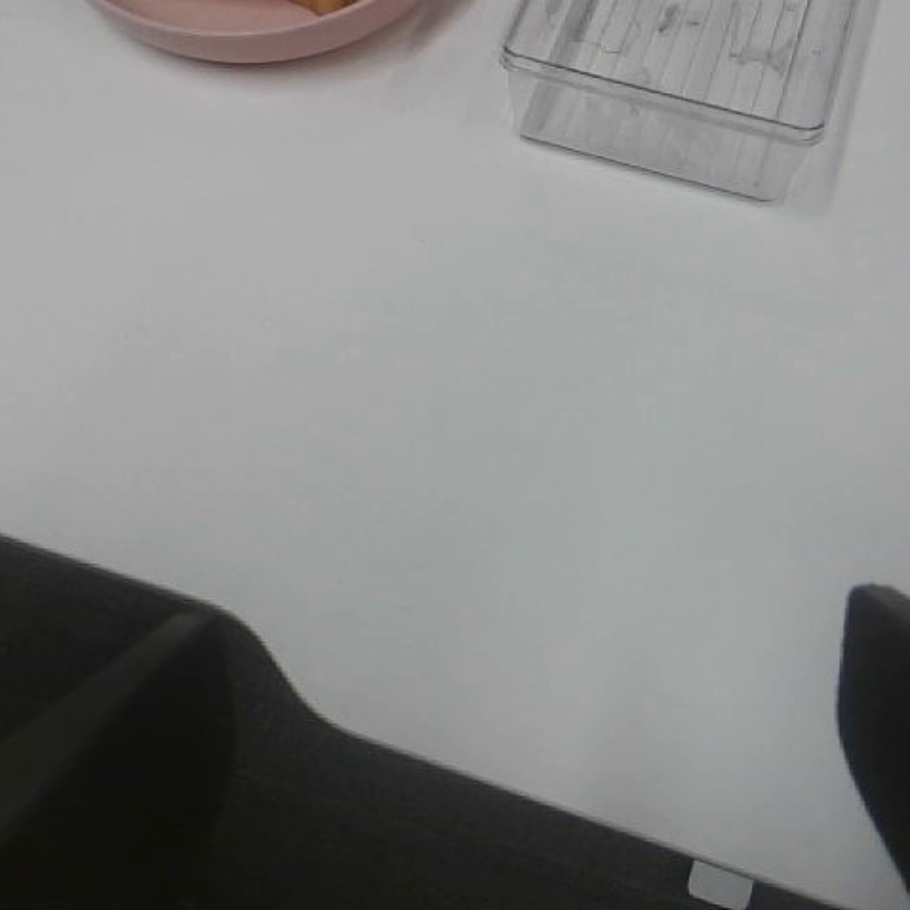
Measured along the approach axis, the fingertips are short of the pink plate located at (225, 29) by 0.378 m.
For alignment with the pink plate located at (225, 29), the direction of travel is left.
